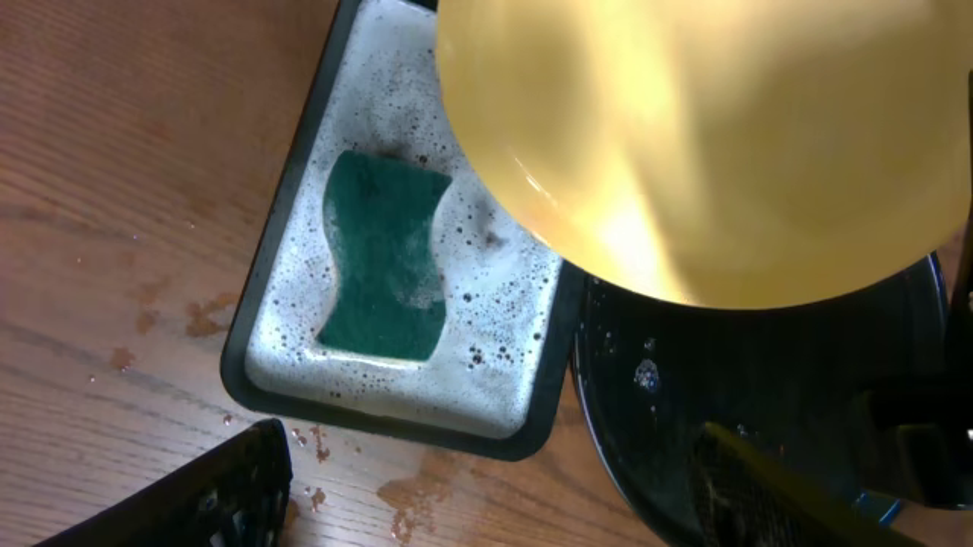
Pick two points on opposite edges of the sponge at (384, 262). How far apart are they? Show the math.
Actual span ≈ 11.4 cm
Edge pixels: (382, 356), (388, 157)
Span in the image = √((388 - 382)² + (356 - 157)²) = 199 px
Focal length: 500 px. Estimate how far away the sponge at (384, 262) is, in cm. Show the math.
Depth = focal length · actual span / span in the image = 500 · 11.4 / 199 = 28.6 cm
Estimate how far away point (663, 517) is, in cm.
34.9
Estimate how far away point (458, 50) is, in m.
0.194
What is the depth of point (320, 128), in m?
0.296
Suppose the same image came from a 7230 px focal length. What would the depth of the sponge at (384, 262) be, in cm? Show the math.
Depth = focal length · actual span / span in the image = 7230 · 11.4 / 199 = 414.2 cm
